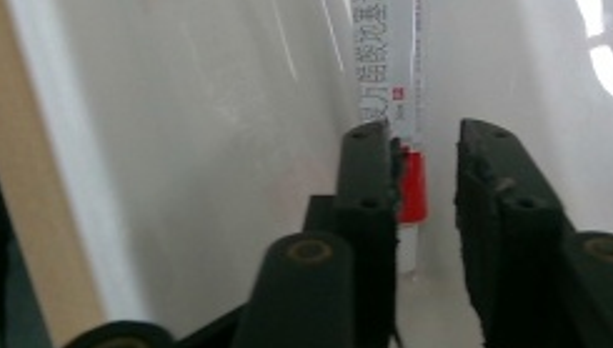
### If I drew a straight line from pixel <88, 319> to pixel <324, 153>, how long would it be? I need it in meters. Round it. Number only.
0.13

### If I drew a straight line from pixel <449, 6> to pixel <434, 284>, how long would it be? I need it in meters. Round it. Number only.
0.10

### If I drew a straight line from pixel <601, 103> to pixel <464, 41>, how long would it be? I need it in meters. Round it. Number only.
0.05

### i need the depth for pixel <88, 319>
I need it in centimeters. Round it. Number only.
25

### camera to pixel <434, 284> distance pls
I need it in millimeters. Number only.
203

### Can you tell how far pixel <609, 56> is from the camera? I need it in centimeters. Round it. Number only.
17

